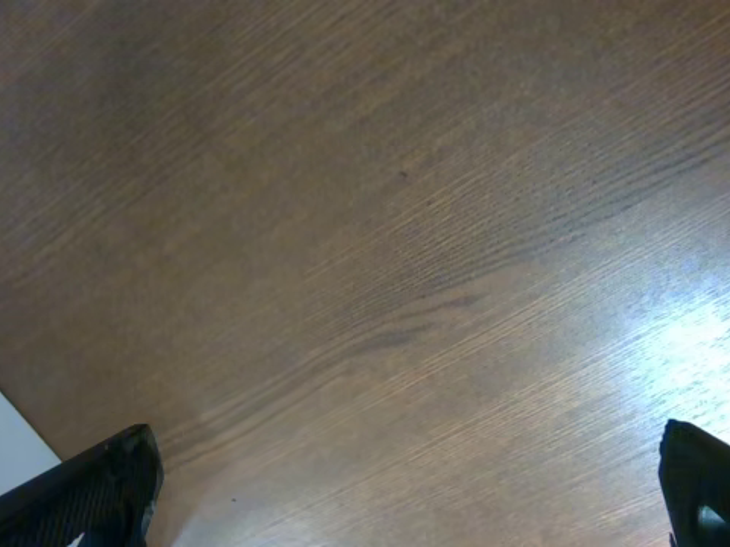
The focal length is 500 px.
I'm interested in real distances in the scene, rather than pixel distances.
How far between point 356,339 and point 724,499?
264 mm

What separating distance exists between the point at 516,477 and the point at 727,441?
141 millimetres

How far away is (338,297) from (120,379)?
0.17 metres

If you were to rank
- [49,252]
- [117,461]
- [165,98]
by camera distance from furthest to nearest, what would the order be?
[49,252]
[165,98]
[117,461]

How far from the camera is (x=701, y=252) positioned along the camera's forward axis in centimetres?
28.7

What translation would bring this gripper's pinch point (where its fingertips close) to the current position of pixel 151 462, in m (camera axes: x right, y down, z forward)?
(-0.046, 0.001, 0.001)

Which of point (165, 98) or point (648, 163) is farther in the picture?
point (165, 98)

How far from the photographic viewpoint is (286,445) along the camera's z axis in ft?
1.16

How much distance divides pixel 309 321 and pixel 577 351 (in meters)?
0.18

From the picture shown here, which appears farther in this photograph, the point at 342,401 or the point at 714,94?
the point at 342,401

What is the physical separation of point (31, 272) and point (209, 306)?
0.13 meters

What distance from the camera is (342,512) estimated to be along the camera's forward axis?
14.13 inches

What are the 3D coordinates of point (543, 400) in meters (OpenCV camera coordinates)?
(0.119, 0.084, 0.320)

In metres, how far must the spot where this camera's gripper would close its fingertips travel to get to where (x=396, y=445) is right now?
0.26

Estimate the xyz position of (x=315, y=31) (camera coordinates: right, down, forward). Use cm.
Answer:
(-2.9, -14.3, 29.2)

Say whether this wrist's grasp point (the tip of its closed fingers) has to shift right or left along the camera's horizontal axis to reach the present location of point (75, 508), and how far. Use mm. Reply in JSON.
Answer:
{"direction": "left", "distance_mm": 48}

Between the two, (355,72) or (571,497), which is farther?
(571,497)

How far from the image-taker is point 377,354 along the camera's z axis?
330 mm

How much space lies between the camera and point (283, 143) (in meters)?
0.31

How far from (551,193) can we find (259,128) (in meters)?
0.18

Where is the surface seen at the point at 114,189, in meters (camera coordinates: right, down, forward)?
(-0.162, -0.055, 0.330)

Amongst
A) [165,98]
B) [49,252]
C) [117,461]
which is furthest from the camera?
[49,252]

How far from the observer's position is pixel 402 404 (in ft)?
1.10

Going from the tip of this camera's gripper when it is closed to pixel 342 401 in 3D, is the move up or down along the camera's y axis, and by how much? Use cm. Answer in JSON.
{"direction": "down", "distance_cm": 5.4}

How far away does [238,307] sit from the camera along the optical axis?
1.102 ft

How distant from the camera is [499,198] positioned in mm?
297

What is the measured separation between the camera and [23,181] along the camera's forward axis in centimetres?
33.8
